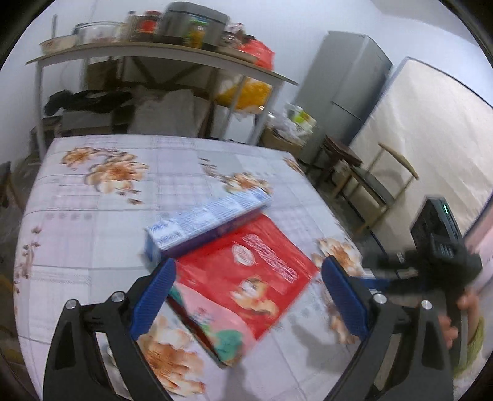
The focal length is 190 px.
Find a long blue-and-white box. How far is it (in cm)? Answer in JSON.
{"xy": [206, 222], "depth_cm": 22.7}
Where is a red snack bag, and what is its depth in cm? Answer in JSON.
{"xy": [246, 278], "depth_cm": 24.0}
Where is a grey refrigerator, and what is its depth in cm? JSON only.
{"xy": [345, 83], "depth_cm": 132.8}
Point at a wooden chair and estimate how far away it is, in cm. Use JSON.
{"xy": [379, 185], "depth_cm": 120.5}
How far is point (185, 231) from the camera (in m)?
0.205
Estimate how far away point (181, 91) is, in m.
1.028
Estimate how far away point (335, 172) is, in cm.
179.2
